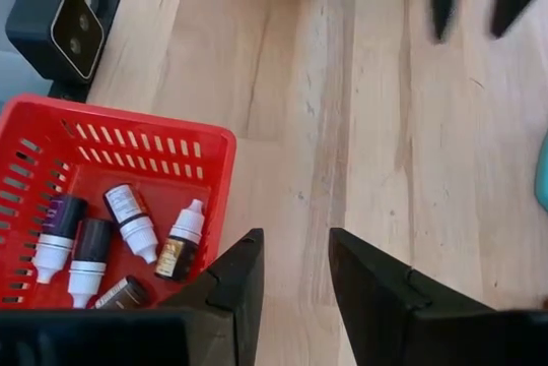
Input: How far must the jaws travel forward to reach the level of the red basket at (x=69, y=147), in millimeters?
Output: 89 mm.
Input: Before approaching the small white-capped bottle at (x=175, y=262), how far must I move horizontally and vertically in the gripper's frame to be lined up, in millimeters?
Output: Left 59 mm / down 45 mm.
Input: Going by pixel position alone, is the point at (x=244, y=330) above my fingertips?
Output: No.
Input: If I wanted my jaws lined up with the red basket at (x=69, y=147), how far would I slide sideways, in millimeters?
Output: Left 124 mm.
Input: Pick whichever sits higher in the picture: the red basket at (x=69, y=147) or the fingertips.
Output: The red basket at (x=69, y=147).
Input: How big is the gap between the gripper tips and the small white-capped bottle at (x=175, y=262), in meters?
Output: 0.093 m.
